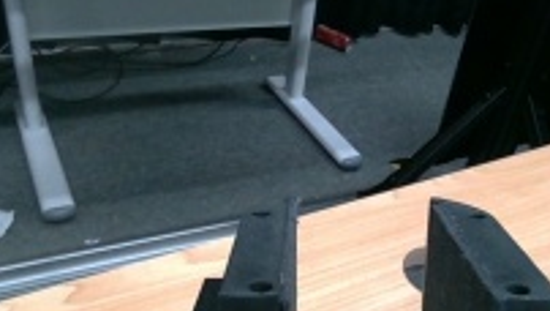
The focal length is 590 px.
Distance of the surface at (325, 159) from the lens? 1.63 meters.
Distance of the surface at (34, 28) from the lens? 1.47 meters.
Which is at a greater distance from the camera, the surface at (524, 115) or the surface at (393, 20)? The surface at (393, 20).
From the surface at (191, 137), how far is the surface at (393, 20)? 1.17 meters.
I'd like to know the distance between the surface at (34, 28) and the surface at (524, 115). 1.17 meters.
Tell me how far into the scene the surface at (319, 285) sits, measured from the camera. 0.36 meters.
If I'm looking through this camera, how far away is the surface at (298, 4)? 1.69 meters.
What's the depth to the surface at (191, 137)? 1.64 meters.
